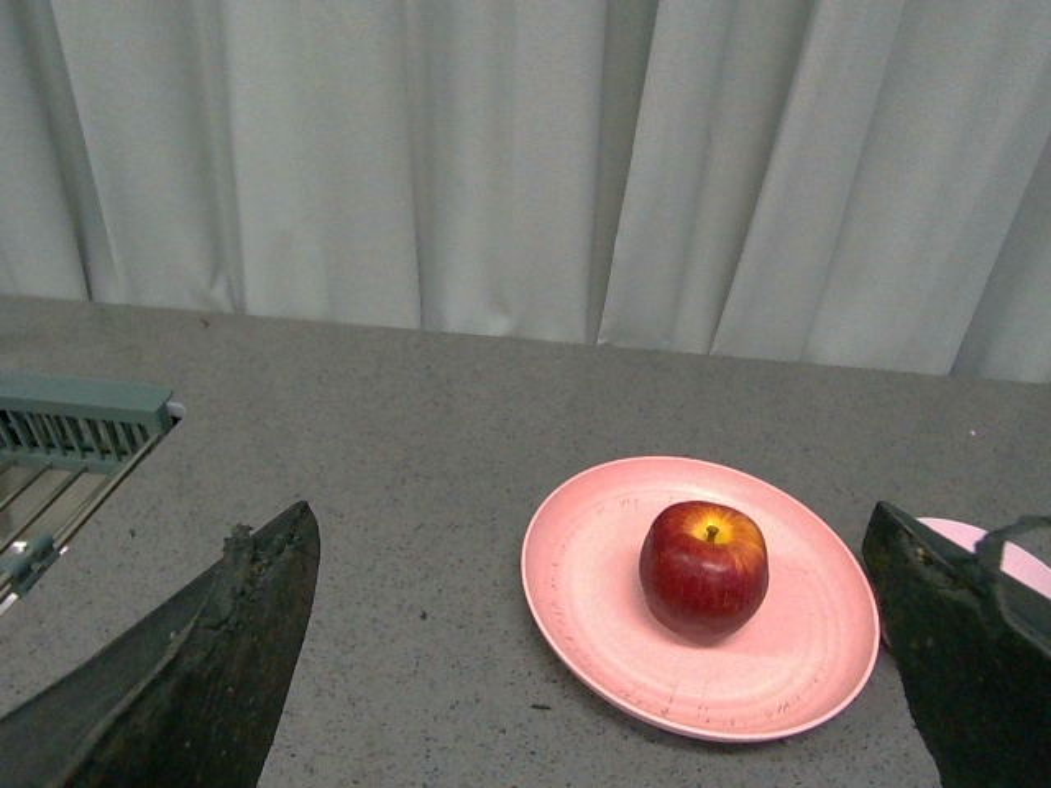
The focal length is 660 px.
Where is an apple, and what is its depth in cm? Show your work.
Position in the image: (702, 558)
Opposite edges: (703, 501), (703, 639)
Size in the image = 639 - 501 = 138 px
Real size ≈ 8.2 cm
Depth = focal length × real size / size in the image = 660 × 8.2 / 138 = 39.2 cm
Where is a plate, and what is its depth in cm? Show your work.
Position in the image: (797, 664)
Opposite edges: (531, 522), (869, 676)
Size in the image = √((869 - 531)² + (676 - 522)²) = 371 px
Real size ≈ 22.4 cm
Depth = focal length × real size / size in the image = 660 × 22.4 / 371 = 39.8 cm
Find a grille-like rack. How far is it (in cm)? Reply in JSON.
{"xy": [74, 434], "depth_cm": 61.1}
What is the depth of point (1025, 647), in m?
0.070
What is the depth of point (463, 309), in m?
0.739
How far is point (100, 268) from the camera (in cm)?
76.5
